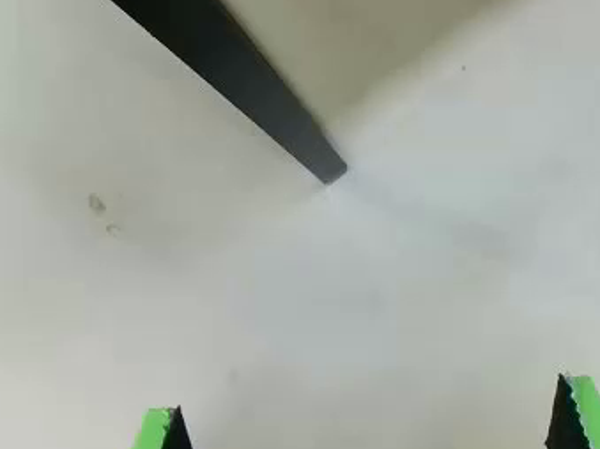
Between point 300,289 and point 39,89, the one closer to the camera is point 300,289.
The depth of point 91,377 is 24.7 cm.
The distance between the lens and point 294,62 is 24.4 cm.
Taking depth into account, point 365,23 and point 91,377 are 17.9 cm apart.
